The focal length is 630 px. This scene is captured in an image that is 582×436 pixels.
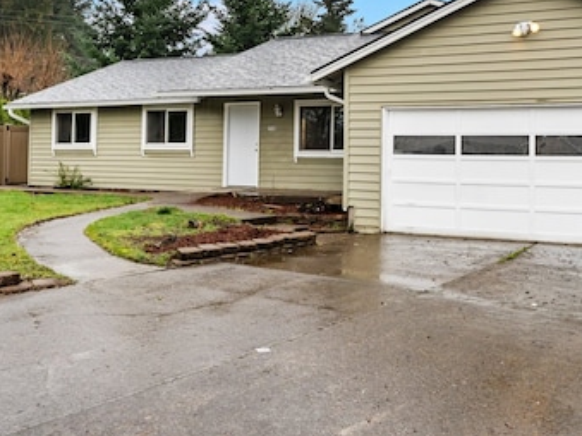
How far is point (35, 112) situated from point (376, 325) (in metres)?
16.6

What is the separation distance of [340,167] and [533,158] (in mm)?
5395

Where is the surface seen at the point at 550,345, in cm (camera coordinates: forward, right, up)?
(473, 196, -96)

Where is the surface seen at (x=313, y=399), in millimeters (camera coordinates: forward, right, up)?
(3787, 139, -1044)

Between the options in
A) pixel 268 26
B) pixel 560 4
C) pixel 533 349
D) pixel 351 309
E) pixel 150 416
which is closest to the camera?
pixel 150 416

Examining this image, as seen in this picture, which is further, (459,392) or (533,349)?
(533,349)

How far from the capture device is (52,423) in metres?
3.53

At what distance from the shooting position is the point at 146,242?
905 cm

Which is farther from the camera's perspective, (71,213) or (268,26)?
(268,26)

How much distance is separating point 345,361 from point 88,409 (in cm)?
166

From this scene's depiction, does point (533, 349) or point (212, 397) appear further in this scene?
point (533, 349)

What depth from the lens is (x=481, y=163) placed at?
10.1 meters

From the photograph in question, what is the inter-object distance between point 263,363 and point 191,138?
1274 cm

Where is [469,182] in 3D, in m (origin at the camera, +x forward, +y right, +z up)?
(10.26, 2.97, 0.59)

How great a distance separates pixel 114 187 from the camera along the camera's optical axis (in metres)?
17.9

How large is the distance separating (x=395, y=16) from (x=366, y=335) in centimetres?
1198

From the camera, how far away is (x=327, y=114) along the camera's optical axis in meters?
14.6

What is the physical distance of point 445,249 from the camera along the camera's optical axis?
9.25 meters

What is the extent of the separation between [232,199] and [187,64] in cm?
752

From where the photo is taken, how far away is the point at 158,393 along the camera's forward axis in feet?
12.8

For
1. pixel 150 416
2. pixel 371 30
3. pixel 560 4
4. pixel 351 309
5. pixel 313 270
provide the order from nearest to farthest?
pixel 150 416 → pixel 351 309 → pixel 313 270 → pixel 560 4 → pixel 371 30

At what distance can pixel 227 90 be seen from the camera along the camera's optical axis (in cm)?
1497

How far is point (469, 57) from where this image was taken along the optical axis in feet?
32.8
